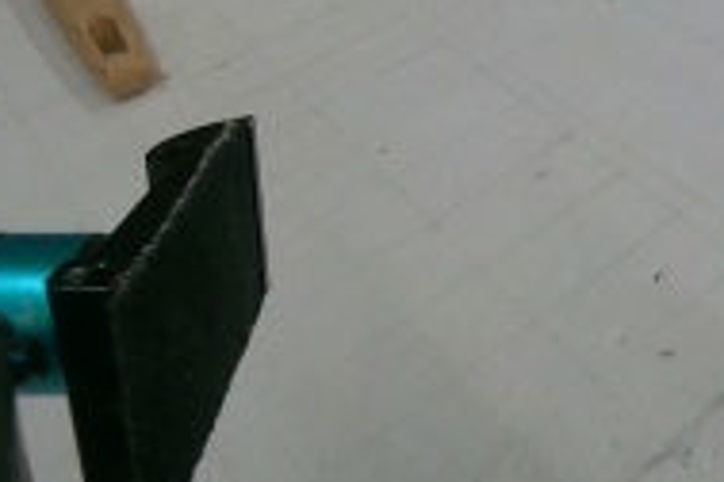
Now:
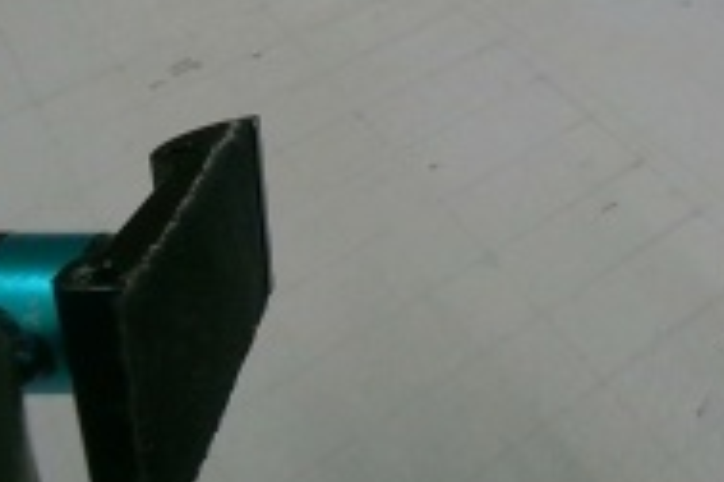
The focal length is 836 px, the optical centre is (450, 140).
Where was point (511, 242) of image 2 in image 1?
[453, 210]
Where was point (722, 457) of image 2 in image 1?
[640, 376]
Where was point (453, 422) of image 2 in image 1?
[402, 363]
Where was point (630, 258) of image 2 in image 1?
[559, 217]
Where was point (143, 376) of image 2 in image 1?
on the gripper
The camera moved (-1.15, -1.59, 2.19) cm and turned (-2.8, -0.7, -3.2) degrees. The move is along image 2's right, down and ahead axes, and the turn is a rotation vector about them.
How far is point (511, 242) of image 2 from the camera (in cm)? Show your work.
Match in image 1: (453, 210)
Lens distortion: small
Corrected for the turn = (453, 210) rotated by (2.8, 0.7, 3.2) degrees = (460, 169)
Parallax in y = 169 - 242 = -73 px
Pixels from centre = 169 - 140 = 29 px
Depth = (focal length × move down - pixels from centre × move ahead) / parallax = (836 × (-1.59) - 29 × 2.19) / (-73) = (-1329.24 - 63.51) / (-73) = -1392.75 / (-73) = 19.1 cm
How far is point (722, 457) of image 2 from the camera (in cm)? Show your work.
Match in image 1: (640, 376)
Lens distortion: small
Corrected for the turn = (640, 376) rotated by (2.8, 0.7, 3.2) degrees = (636, 343)
Parallax in y = 343 - 457 = -114 px
Pixels from centre = 343 - 140 = 203 px
Depth = (focal length × move down - pixels from centre × move ahead) / parallax = (836 × (-1.59) - 203 × 2.19) / (-114) = (-1329.24 - 444.57) / (-114) = -1773.81 / (-114) = 15.6 cm
